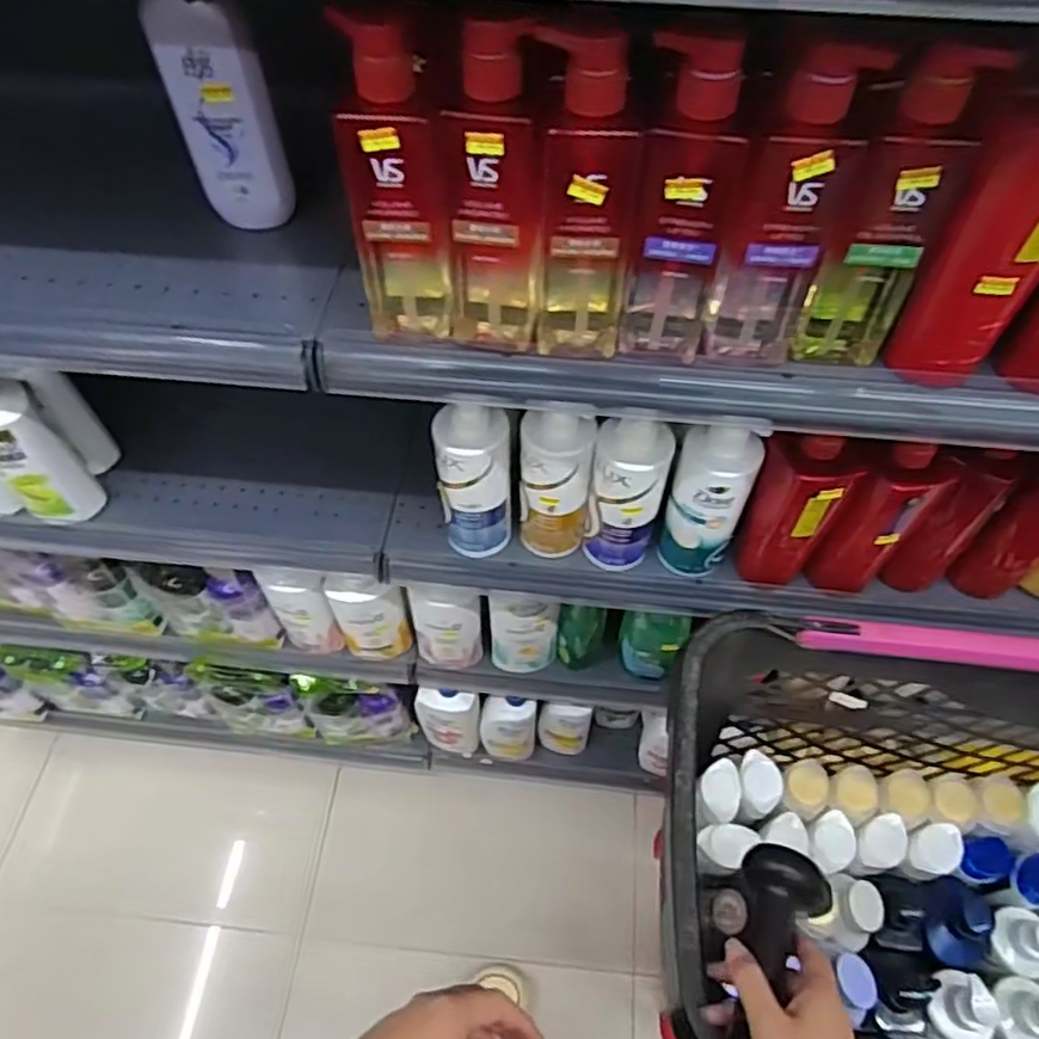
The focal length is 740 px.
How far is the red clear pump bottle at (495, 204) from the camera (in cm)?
50.3
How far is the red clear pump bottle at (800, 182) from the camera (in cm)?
49.2
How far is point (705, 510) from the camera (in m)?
0.743
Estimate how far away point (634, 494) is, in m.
0.743
